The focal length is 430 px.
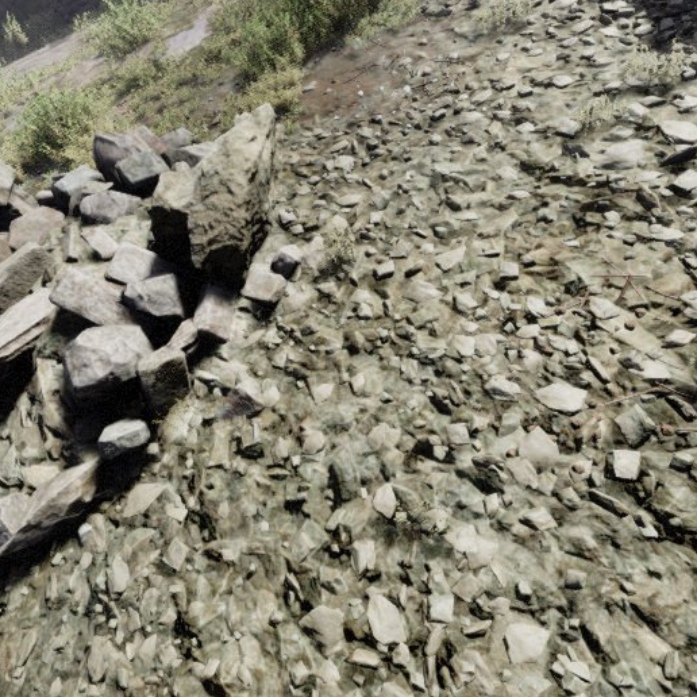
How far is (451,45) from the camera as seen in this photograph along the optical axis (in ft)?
14.8

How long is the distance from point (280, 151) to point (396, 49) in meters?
1.87

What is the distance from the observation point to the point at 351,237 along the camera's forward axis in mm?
3380

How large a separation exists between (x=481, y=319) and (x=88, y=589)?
3.11 metres

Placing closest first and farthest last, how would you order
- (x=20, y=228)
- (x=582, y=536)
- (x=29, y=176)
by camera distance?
(x=582, y=536)
(x=20, y=228)
(x=29, y=176)

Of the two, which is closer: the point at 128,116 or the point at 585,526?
the point at 585,526

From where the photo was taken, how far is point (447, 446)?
255cm

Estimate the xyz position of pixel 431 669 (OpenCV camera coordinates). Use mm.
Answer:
(380, 1500, 2097)

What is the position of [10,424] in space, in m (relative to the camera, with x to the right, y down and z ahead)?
(-2.67, 0.60, 3.24)

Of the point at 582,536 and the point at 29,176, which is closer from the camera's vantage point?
the point at 582,536

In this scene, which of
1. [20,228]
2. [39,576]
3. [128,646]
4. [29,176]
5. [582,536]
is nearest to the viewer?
[582,536]

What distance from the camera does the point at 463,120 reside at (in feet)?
12.6

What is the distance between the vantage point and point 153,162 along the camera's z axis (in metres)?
4.12

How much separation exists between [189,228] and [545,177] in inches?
104

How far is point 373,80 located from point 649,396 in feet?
13.3

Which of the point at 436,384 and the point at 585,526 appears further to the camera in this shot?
the point at 436,384

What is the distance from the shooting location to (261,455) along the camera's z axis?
286cm

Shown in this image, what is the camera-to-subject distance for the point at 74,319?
3.28m

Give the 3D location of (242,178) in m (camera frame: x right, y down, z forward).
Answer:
(-0.77, -1.23, 3.04)

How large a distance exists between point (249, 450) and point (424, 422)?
118 cm

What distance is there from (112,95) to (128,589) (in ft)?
23.6

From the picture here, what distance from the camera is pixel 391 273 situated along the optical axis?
10.5ft

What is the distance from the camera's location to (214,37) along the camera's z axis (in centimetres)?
633
